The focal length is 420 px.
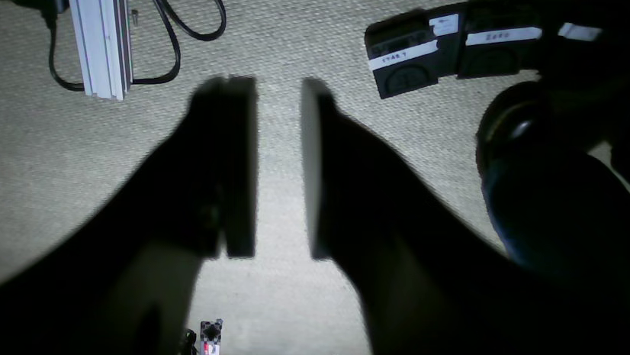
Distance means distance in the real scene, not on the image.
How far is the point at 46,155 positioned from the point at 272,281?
2.241 ft

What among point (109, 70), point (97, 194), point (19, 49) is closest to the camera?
point (109, 70)

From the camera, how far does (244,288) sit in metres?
1.25

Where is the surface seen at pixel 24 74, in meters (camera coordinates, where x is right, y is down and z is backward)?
(-0.526, -0.185, -0.699)

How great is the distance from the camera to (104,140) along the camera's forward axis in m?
0.82

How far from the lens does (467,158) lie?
92.4 cm

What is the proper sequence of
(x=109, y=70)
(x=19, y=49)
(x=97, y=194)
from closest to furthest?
1. (x=109, y=70)
2. (x=19, y=49)
3. (x=97, y=194)

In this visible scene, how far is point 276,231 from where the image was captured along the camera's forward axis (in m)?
1.06

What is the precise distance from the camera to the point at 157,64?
28.25 inches

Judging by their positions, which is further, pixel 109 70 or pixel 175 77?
pixel 175 77

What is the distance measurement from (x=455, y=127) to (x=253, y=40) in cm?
43.9

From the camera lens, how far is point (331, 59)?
73.1 centimetres

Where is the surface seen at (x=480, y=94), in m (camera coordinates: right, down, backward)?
(0.309, -0.158, -0.808)

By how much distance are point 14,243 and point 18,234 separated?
4.6cm

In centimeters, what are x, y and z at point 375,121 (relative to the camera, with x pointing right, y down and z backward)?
(11.8, -11.3, -83.5)

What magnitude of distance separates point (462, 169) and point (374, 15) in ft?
1.39

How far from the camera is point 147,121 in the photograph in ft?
2.62

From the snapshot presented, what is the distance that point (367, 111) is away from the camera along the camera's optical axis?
0.82 m

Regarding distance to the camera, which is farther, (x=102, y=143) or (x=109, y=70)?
(x=102, y=143)

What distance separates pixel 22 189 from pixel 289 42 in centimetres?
70.6

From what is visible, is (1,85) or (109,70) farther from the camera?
(1,85)

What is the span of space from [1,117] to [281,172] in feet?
1.88

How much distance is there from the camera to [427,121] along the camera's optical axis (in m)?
0.84
